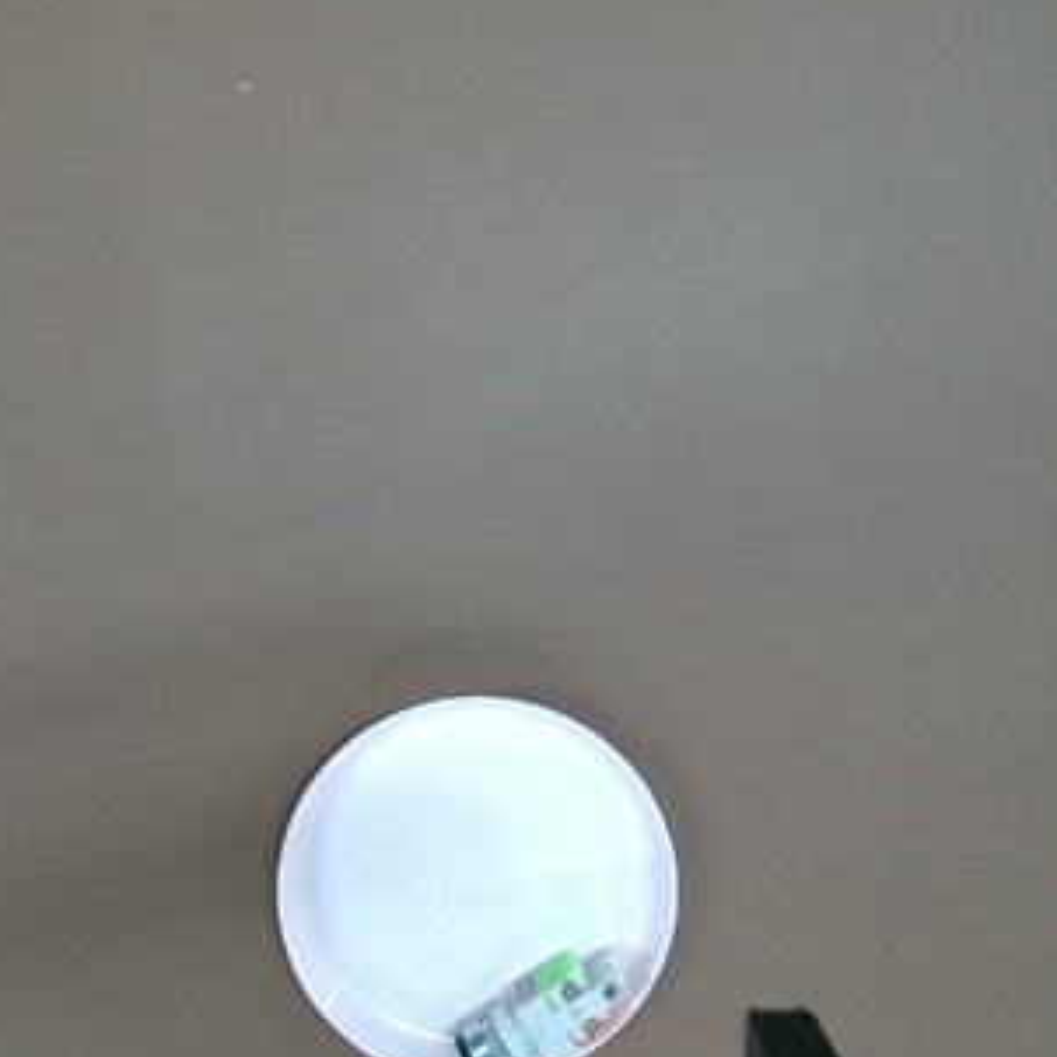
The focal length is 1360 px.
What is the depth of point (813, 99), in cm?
61.0
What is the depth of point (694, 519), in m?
0.626
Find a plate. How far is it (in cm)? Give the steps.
Pixel: (477, 838)
Endpoints: (278, 892), (677, 892)
Apparent span = 677 - 278 = 399 px
Actual span ≈ 18.4 cm
Depth = focal length * actual span / apparent span = 1360 * 18.4 / 399 = 62.7 cm
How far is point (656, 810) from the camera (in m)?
0.624
